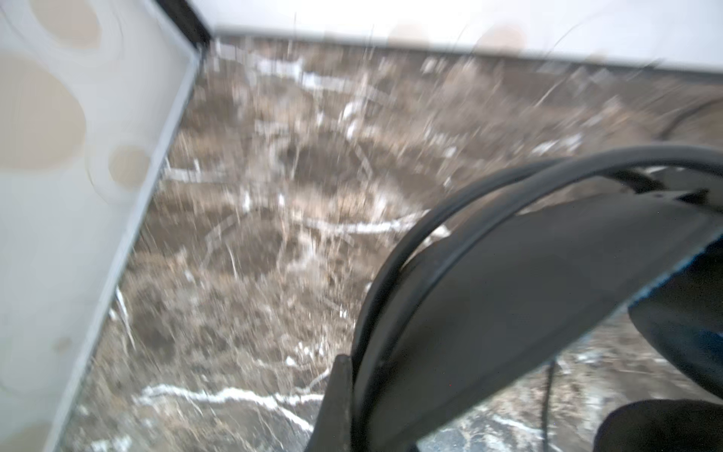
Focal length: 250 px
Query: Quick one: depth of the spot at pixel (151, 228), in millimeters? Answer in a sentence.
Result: In this image, the depth of the spot at pixel (151, 228) is roughly 310 millimeters.
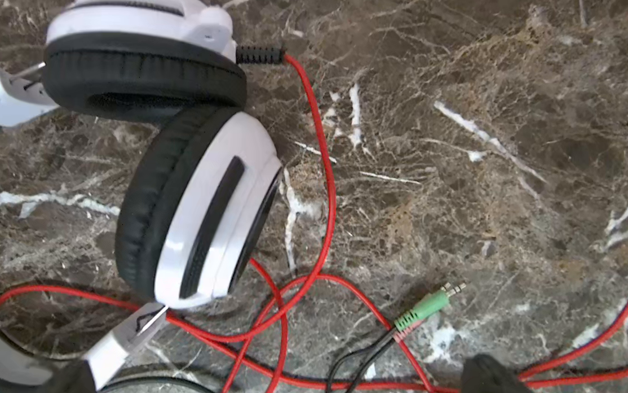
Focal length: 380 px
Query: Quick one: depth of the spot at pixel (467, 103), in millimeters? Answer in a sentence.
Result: In this image, the depth of the spot at pixel (467, 103) is roughly 259 millimeters.
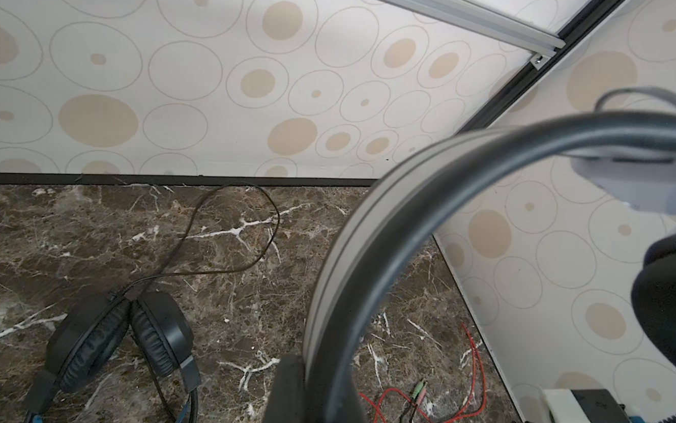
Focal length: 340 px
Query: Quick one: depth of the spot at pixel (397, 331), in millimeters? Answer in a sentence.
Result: In this image, the depth of the spot at pixel (397, 331) is roughly 693 millimeters.
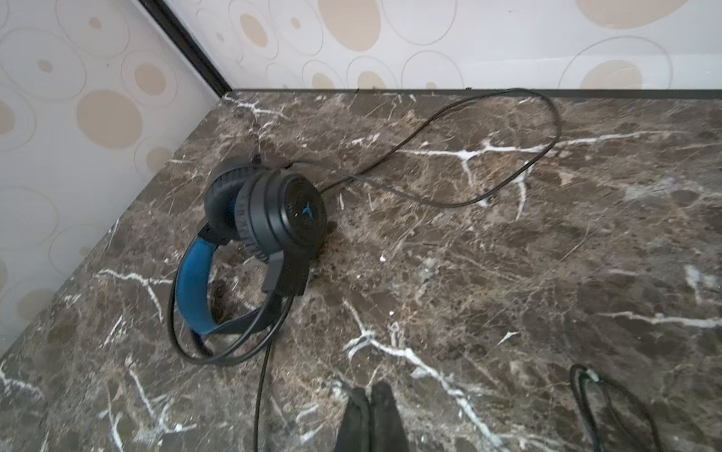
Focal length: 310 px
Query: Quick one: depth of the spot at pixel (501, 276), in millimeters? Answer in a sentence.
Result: In this image, the depth of the spot at pixel (501, 276) is roughly 269 millimeters.
